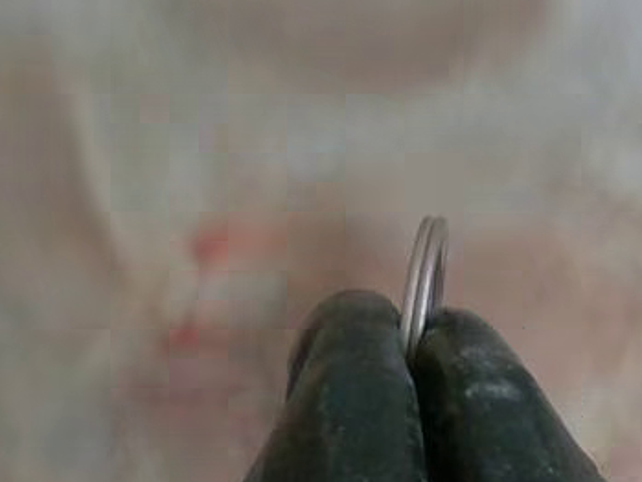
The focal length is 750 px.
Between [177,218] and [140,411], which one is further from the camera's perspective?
[140,411]

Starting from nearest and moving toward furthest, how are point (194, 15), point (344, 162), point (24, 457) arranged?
point (194, 15) → point (344, 162) → point (24, 457)

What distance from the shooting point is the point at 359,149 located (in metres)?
0.122

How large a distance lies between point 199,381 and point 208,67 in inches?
2.66

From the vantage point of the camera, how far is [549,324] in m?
0.176

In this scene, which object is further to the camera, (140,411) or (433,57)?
(140,411)

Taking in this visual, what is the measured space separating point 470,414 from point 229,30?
0.064 meters

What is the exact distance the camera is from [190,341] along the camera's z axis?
0.459 ft

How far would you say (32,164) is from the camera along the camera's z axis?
10.8 centimetres

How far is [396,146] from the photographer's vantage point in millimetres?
124

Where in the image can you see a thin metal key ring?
[424,269]

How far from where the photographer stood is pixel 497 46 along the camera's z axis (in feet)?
0.389

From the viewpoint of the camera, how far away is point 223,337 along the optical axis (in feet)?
0.464

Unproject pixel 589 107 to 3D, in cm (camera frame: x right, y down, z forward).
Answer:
(4.8, -2.4, 13.3)

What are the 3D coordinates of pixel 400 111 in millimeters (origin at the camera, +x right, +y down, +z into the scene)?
(13, -21, 120)

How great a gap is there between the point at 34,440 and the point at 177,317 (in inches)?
1.61

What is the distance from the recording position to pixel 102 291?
0.126m

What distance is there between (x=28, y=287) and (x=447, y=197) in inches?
2.89
